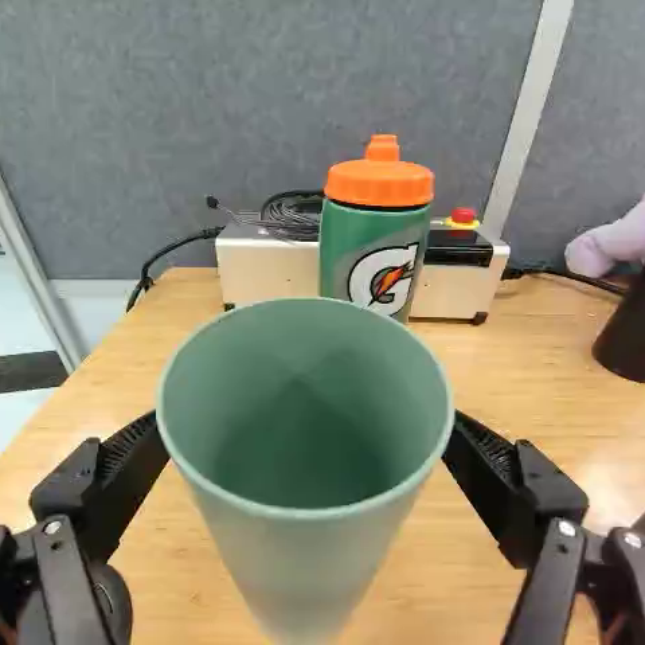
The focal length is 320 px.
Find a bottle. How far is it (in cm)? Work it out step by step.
Pixel: (374, 227)
Edge pixels: (321, 213), (426, 233)
Size in pixels = √((426 − 321)² + (233 − 213)²) = 107 px
True size ≈ 6.9 cm
Depth = focal length × true size ÷ size in pixels = 320 × 6.9 ÷ 107 = 20.6 cm
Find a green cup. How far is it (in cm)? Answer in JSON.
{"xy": [305, 410], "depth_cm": 16.3}
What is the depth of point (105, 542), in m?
0.115
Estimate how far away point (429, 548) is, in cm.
20.8
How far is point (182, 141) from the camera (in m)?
0.501
